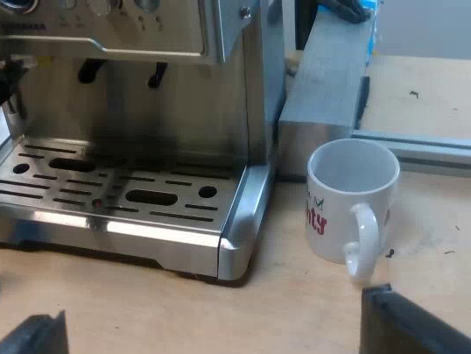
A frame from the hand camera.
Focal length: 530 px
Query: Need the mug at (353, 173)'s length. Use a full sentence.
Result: The estimated length of the mug at (353, 173) is 12.1 cm.
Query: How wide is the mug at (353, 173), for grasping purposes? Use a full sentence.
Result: To grasp the mug at (353, 173), the gripper must open about 7.6 cm.
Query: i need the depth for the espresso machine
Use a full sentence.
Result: In this image, the depth of the espresso machine is roughly 57.0 cm.
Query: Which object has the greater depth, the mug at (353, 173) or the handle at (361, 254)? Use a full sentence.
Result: Looking at the mug at (353, 173) and the handle at (361, 254), the one further back is the mug.
